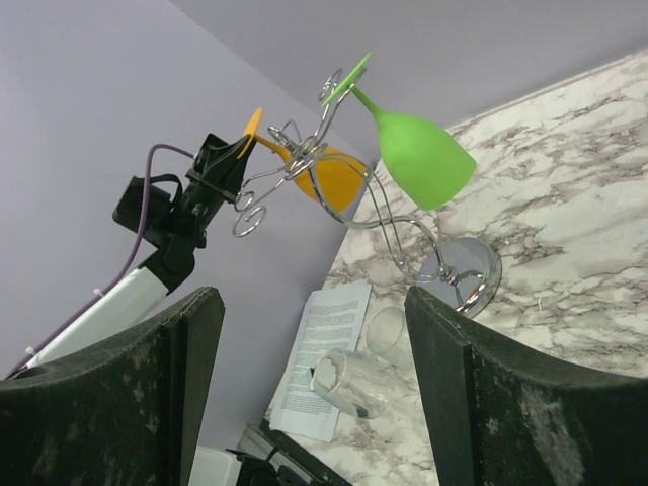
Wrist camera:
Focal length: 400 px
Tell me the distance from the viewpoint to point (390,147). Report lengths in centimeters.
42.2
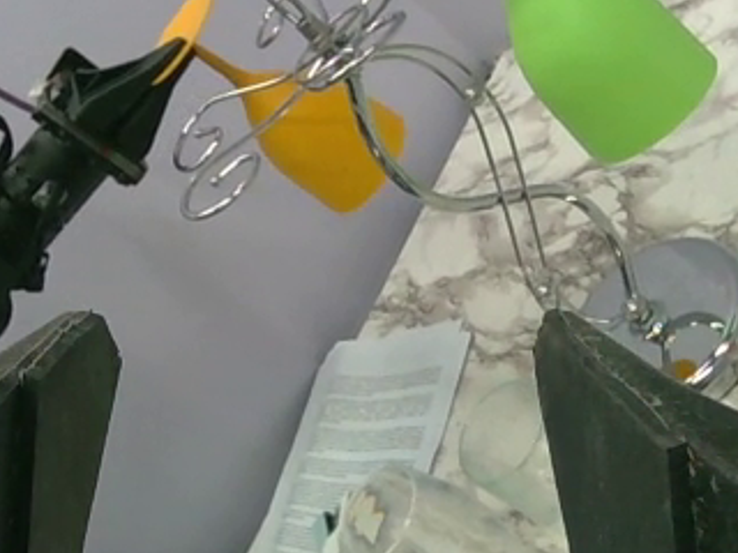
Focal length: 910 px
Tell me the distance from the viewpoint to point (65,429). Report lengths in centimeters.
12.5
